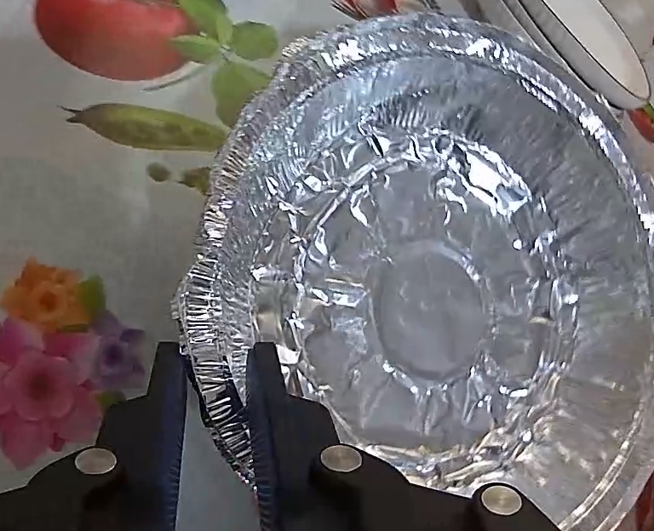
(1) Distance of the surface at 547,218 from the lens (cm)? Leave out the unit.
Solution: 19.3
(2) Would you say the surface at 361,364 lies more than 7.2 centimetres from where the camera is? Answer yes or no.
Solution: yes
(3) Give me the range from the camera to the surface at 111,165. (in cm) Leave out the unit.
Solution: 15.4
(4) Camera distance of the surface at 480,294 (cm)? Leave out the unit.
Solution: 18.8
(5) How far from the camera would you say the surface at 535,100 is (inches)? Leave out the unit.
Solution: 6.9
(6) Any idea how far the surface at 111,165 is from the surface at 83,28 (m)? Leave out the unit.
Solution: 0.063
